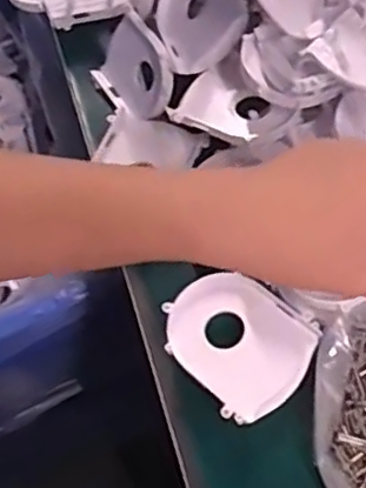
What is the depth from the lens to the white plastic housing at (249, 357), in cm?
40.6
